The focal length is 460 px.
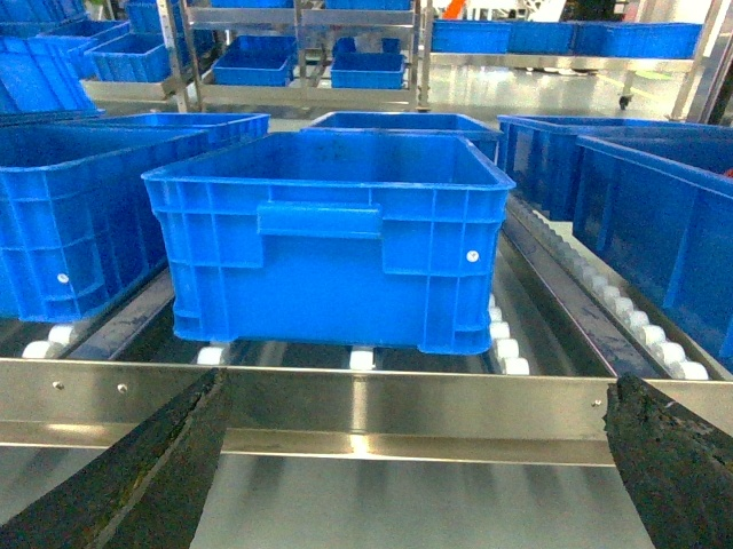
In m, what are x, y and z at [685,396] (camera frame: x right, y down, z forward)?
(0.263, 0.095, 0.384)

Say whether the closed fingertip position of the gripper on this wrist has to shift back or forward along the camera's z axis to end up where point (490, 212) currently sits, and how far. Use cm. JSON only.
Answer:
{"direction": "forward", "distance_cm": 27.1}

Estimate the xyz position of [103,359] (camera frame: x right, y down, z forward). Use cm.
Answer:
(-23.3, 6.5, 39.2)

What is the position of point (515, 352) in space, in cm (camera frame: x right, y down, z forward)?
(14.0, 6.8, 45.4)

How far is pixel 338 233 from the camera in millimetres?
373

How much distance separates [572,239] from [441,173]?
29.5cm

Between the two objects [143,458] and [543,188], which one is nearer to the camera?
[143,458]

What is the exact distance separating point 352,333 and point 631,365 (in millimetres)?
252

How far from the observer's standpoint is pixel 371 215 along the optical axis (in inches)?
14.49

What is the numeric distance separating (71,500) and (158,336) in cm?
43.2

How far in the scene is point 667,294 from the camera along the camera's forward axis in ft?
1.709

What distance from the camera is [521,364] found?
43.0 centimetres

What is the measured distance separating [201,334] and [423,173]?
0.492m

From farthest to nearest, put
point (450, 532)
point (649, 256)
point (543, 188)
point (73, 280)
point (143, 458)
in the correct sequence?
point (543, 188)
point (450, 532)
point (649, 256)
point (73, 280)
point (143, 458)

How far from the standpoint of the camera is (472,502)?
0.710 meters

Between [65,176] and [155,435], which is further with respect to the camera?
[65,176]

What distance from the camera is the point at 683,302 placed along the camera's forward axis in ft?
1.661

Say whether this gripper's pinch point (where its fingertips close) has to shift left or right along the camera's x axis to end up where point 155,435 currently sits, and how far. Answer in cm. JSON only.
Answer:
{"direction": "left", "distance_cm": 4.6}

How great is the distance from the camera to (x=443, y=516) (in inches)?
26.86

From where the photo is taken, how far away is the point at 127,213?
1.773 feet

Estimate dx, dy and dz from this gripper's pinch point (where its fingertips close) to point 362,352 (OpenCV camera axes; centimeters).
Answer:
(-2.1, 4.4, 34.5)

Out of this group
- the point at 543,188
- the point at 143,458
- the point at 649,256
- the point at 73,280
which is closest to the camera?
the point at 143,458

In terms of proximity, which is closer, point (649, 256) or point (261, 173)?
point (649, 256)

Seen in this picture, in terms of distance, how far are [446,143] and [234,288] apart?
1.597ft

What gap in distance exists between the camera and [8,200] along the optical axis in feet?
1.361

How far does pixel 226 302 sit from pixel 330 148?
17.41 inches

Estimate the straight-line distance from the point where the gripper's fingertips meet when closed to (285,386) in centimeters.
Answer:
30.6
